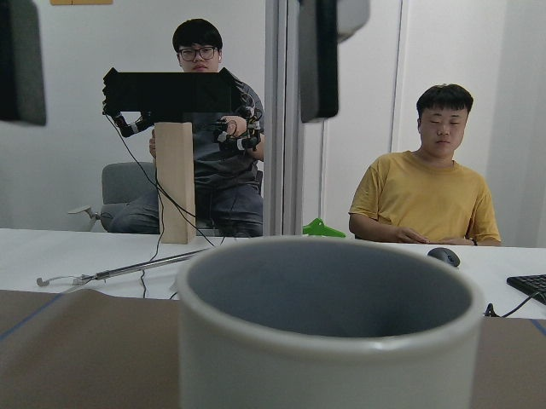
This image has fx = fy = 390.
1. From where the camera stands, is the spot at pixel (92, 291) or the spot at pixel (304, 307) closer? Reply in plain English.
The spot at pixel (304, 307), it seems.
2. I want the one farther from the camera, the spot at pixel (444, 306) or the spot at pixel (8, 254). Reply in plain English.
Probably the spot at pixel (8, 254).
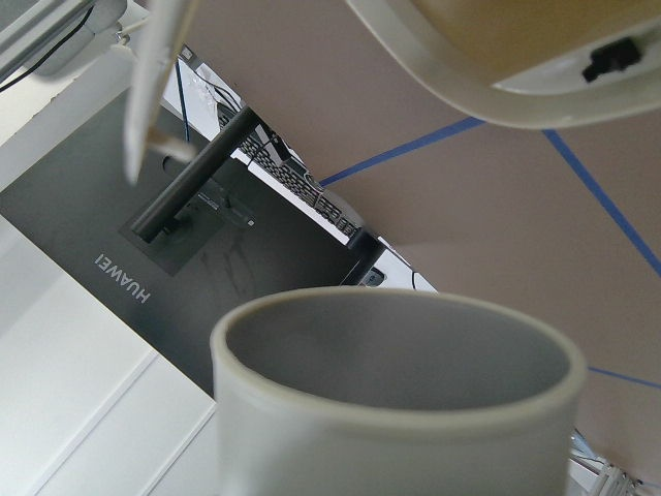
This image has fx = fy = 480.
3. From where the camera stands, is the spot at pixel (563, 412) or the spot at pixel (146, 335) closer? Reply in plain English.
The spot at pixel (563, 412), it seems.
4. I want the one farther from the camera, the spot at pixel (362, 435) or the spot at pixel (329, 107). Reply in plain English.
Probably the spot at pixel (329, 107).
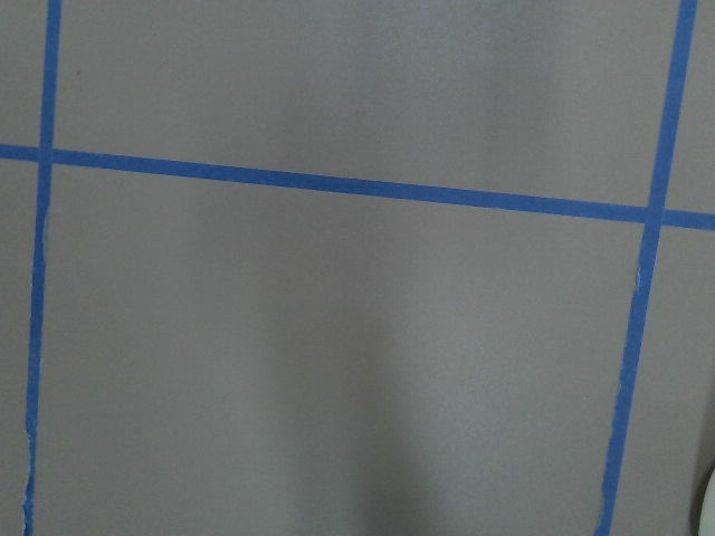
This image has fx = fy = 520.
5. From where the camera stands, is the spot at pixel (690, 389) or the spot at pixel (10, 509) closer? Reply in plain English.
The spot at pixel (690, 389), it seems.
